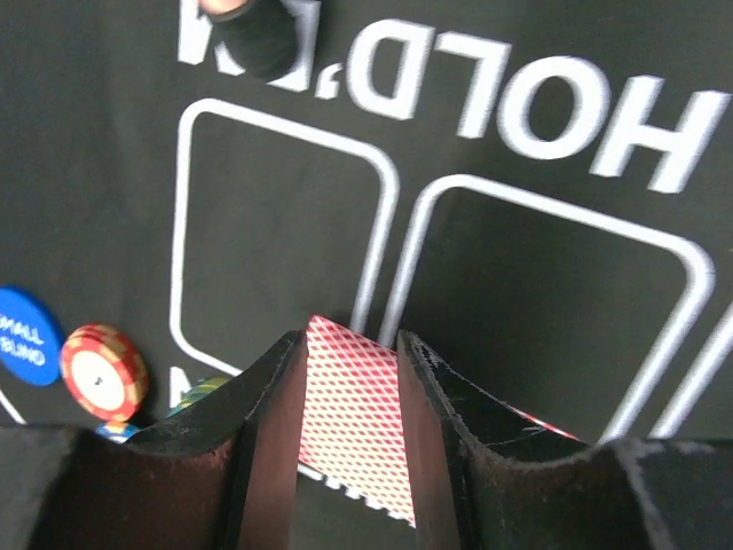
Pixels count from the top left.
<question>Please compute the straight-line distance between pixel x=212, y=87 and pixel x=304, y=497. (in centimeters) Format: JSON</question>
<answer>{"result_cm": 15.2}</answer>
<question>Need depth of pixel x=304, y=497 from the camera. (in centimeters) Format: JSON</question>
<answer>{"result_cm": 19.3}</answer>
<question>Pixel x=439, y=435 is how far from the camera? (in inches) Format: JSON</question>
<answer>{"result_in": 3.2}</answer>
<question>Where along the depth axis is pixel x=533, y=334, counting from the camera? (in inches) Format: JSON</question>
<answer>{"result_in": 5.4}</answer>
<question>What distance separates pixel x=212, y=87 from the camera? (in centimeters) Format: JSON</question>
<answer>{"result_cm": 14.4}</answer>
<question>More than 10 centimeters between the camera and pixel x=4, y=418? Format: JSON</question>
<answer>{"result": true}</answer>
